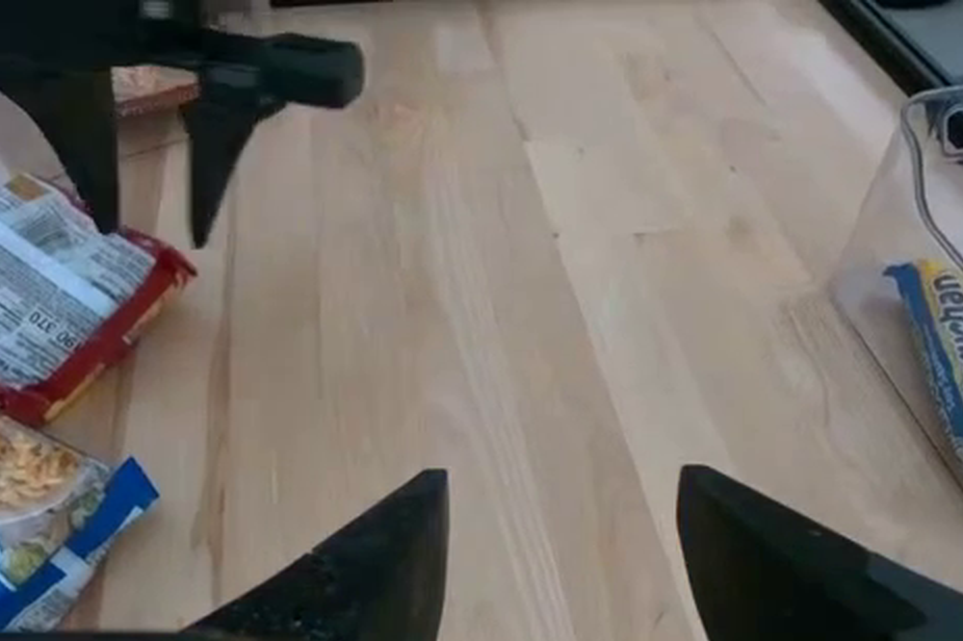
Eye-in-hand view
The packet @ (32,294) is on the left or the right of the end effector? -> Left.
What depth would a depth sensor at the camera report for the packet @ (32,294)? -> Approx. 0.314 m.
